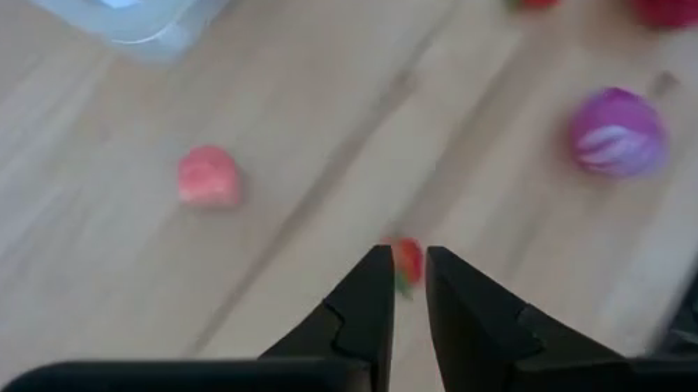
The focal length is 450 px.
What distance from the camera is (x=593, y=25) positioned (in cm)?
28.3

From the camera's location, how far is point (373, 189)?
0.247 meters

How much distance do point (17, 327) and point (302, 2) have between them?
8.29 inches

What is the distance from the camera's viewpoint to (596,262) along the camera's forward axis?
0.886ft

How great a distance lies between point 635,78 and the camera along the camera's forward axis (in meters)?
0.287

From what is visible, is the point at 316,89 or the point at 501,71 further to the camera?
the point at 501,71

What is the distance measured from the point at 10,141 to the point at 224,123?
96 mm

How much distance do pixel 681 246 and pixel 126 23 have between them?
33.3cm

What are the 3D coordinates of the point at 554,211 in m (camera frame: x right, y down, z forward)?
(0.125, 0.009, 0.267)

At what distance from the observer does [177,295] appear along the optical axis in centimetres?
22.5

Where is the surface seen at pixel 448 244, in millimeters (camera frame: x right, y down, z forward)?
(57, 28, 253)

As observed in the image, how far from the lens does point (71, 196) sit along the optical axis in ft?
0.720

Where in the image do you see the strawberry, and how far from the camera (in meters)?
(408, 260), 0.231 meters

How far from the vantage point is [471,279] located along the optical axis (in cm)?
8.5

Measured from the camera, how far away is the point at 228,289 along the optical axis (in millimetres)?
229

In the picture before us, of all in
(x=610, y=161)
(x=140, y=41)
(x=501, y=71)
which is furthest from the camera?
(x=501, y=71)

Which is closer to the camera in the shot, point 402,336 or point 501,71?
point 402,336

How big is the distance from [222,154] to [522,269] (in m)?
0.179
